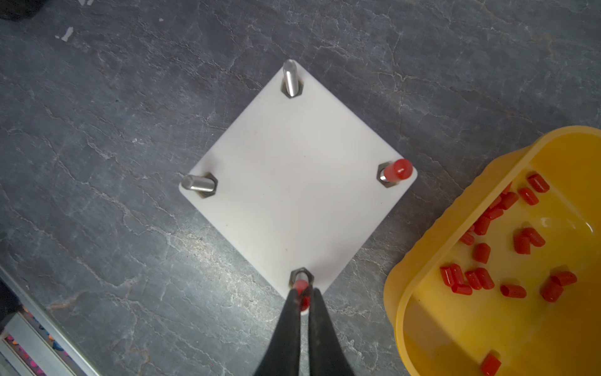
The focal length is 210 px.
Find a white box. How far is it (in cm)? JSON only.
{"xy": [292, 182], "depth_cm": 13.1}
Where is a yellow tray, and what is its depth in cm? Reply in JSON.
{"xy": [400, 293], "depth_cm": 17.0}
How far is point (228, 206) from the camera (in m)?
0.13
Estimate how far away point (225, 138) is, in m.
0.13
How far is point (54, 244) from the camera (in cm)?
23.9
